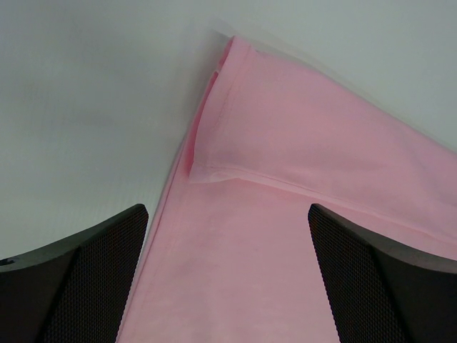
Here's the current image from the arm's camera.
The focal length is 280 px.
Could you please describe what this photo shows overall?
A piece of pink cloth lies on a pale, plain surface, with one part folded over the rest. Two dark, textured gripper fingers reach in from the lower left and lower right corners.
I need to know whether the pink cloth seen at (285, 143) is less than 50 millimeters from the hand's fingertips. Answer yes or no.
No.
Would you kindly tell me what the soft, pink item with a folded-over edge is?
It is a piece of cloth.
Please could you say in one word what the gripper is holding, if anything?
Nothing
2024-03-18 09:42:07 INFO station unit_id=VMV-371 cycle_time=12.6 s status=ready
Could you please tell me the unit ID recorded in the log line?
VMV-371
